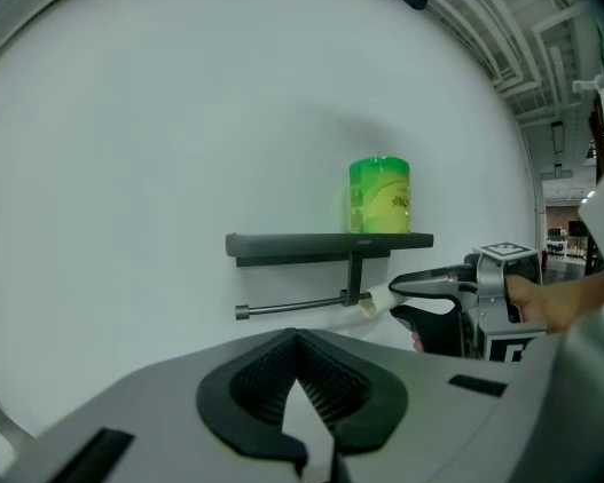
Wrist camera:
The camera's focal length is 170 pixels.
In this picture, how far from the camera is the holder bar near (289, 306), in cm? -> Estimated at 18.8 cm.
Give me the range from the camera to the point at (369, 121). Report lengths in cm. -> 28.9 cm.
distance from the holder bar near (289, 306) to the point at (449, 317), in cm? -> 20.6 cm or so.
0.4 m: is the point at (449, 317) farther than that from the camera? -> No.
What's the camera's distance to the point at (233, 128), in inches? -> Looks like 8.7 in.
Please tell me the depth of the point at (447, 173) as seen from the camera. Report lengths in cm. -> I'd say 36.4 cm.
